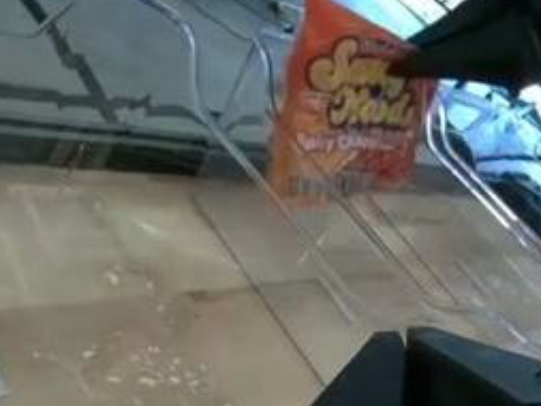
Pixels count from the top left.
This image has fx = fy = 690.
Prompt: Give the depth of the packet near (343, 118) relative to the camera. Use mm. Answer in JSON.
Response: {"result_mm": 405}

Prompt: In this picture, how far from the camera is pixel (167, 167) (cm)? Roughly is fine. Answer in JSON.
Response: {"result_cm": 45}

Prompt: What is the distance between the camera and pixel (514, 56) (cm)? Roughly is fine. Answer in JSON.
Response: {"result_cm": 38}

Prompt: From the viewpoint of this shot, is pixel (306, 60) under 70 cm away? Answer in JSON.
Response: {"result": true}

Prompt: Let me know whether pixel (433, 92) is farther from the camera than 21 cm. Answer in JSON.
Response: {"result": true}

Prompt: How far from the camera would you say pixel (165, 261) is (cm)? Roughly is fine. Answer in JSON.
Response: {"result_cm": 37}

